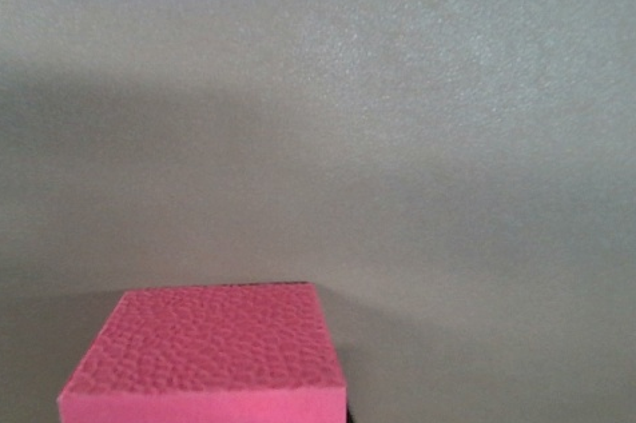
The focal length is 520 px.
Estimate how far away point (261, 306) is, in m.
0.15
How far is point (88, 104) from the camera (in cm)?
14.6
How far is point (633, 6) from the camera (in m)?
0.14
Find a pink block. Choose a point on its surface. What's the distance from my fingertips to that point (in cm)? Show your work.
Where the fingertips would meet: pixel (220, 400), depth ≈ 16.4 cm
Pink block: pixel (202, 404), depth ≈ 10.7 cm
Forward = object depth - fingertip depth = 10.7 - 16.4 = -5.7 cm
Right of the fingertips ≈ 0.0 cm
Down from the fingertips ≈ -2.0 cm
Total distance = √(forward² + right² + down²) = √((-5.7)² + 0.0² + (-2.0)²) = 6.0 cm
